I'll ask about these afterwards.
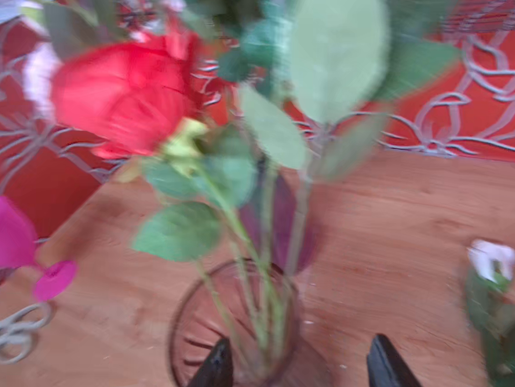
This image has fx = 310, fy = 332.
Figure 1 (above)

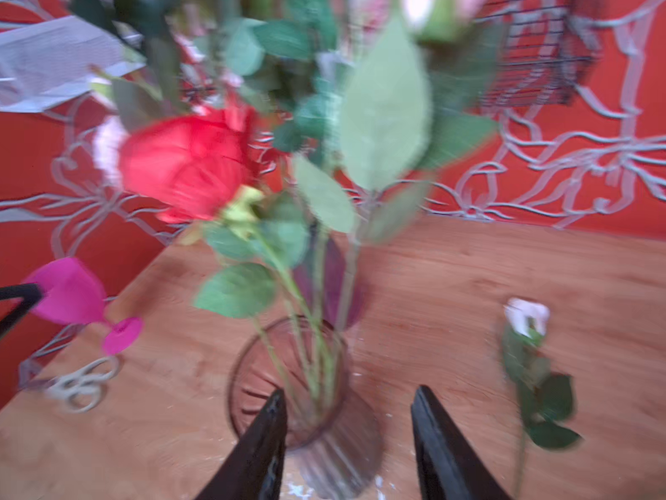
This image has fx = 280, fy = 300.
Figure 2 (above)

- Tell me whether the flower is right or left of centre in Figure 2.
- Left
